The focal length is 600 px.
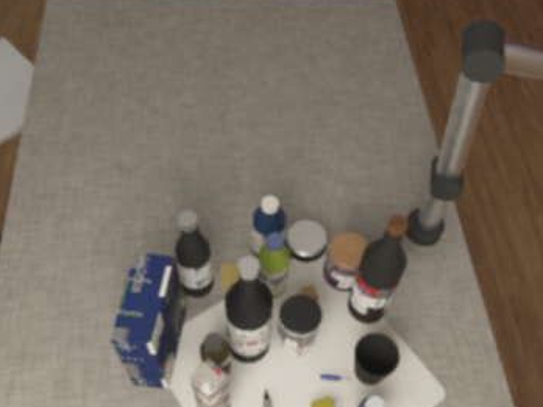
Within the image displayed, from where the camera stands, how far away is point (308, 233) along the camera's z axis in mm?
1193

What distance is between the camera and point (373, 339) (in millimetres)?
1037

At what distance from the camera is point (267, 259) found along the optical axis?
104.4cm

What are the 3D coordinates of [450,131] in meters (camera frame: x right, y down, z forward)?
(0.296, -0.119, 0.972)

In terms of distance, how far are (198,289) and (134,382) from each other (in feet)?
0.64

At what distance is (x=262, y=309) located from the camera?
91.8 centimetres

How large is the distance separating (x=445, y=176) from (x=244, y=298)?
43.0 centimetres

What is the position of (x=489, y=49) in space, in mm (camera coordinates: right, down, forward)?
(300, -213, 807)

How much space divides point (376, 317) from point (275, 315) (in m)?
0.19

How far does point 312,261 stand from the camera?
46.79 inches

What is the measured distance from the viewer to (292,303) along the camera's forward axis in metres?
1.02

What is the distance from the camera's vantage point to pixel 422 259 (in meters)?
1.21

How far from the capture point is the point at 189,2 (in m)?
1.64

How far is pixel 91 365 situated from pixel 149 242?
261mm

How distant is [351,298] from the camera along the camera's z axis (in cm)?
109.7

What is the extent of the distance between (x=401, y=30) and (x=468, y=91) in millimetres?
785

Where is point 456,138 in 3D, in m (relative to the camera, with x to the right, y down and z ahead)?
(0.306, -0.108, 0.969)
